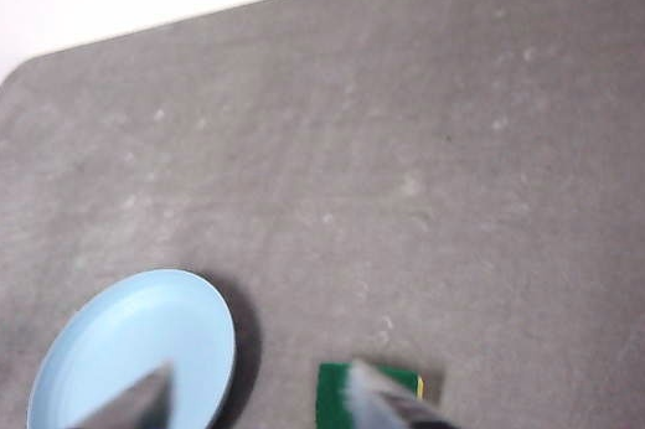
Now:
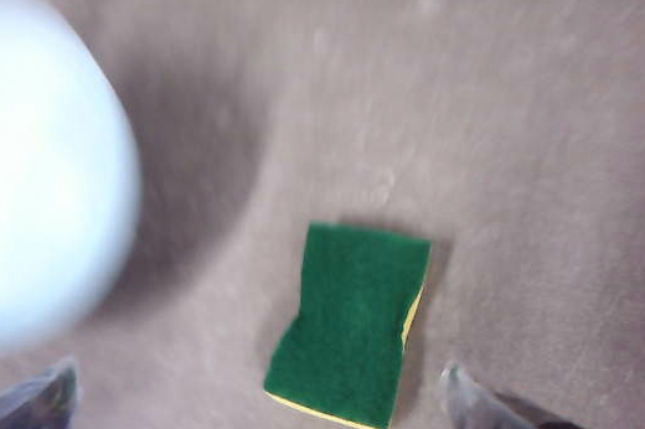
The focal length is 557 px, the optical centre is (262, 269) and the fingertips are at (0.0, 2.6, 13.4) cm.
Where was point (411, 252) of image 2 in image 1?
[404, 380]
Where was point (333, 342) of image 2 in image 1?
out of view
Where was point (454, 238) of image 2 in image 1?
[444, 370]
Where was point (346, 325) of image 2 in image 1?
out of view
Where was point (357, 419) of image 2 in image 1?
out of view
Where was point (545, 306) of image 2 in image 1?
[525, 425]
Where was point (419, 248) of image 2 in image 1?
[410, 376]
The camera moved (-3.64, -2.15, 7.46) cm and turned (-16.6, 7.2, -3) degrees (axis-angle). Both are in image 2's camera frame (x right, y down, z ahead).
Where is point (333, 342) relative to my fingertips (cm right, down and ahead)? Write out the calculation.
Same point in image 1: out of view, so can't triangulate
Estimated depth: about 28.9 cm
Right of the camera = (x - centre x) * depth / focal length = (333 - 262) * 28.9 / 557 = 3.7 cm
Down from the camera = (y - centre y) * depth / focal length = (342 - 269) * 28.9 / 557 = 3.8 cm
From the fingertips = (right, down, depth) - fingertips = (3.7, 3.8, 28.9) - (0.0, 2.6, 13.4) = (3.7, 1.2, 15.5) cm
Would the fingertips close on that exact spot? no
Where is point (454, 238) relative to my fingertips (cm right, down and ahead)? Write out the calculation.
Same point in image 1: (444, 370)
Lens distortion: small
With the camera's turn undone = (444, 370) rotated by (16.6, -7.2, 3) degrees = (366, 214)
Disparity in x = 366 - 454 = -88 px
Pixels from centre = 366 - 262 = 104 px
Depth = (focal length * move right - pixels from centre * move ahead) / disparity = (557 * (-3.64) - 104 * 7.46) / (-88) = (-2027.48 - 775.84) / (-88) = -2803.32 / (-88) = 31.9 cm
Right of the camera = (x - centre x) * depth / focal length = (454 - 262) * 31.9 / 557 = 11.0 cm
Down from the camera = (y - centre y) * depth / focal length = (238 - 269) * 31.9 / 557 = -1.8 cm
From the fingertips = (right, down, depth) - fingertips = (11.0, -1.8, 31.9) - (0.0, 2.6, 13.4) = (11.0, -4.4, 18.5) cm
Would the fingertips close on that exact spot? no
